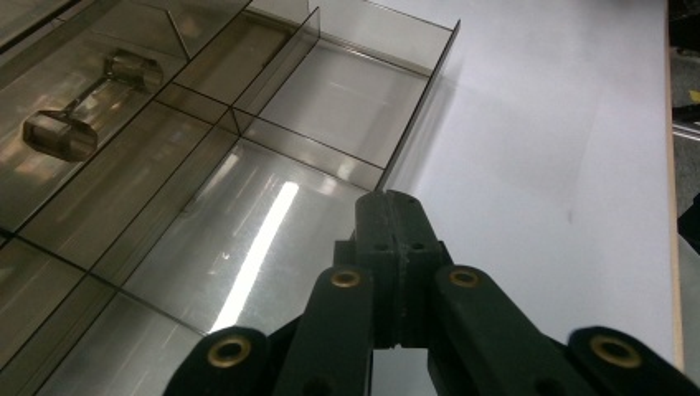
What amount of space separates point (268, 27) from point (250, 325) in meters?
0.145

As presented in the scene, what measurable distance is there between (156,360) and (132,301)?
0.072ft

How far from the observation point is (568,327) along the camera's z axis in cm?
12.2

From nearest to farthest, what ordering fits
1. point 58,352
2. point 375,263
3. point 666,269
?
point 375,263 < point 58,352 < point 666,269

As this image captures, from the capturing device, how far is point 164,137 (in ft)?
0.491

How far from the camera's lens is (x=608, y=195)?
149 millimetres

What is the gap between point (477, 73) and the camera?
18.3 centimetres

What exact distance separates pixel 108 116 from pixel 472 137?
137mm

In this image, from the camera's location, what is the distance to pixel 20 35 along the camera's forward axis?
0.077 metres

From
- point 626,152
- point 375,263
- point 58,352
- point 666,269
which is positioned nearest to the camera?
point 375,263

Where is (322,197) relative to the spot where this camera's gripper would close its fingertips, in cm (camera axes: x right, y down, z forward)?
(-2.0, -0.8, 2.9)

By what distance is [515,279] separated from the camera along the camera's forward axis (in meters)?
0.130

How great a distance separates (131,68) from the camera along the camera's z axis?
0.095 meters

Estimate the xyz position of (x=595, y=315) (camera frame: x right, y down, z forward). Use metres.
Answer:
(0.085, 0.041, 0.124)

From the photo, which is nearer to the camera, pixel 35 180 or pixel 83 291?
pixel 35 180

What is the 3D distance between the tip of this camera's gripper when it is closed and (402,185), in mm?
38

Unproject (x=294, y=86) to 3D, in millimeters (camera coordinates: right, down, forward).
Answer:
(-27, -54, 172)

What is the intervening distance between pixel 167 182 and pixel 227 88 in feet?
0.168

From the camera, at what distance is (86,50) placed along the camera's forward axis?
90 millimetres

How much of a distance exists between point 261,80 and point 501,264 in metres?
0.132

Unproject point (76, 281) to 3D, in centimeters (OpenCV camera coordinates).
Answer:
(-9.3, 2.8, 12.1)

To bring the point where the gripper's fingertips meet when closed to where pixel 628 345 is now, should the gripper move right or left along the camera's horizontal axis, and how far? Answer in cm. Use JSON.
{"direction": "right", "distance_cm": 3.3}

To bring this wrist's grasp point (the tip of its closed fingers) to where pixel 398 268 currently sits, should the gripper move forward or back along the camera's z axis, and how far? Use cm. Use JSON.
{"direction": "back", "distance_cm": 4.0}

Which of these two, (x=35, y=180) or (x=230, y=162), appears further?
(x=230, y=162)

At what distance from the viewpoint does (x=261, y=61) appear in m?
0.175

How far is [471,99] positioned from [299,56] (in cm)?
8.8

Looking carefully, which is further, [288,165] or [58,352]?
[288,165]
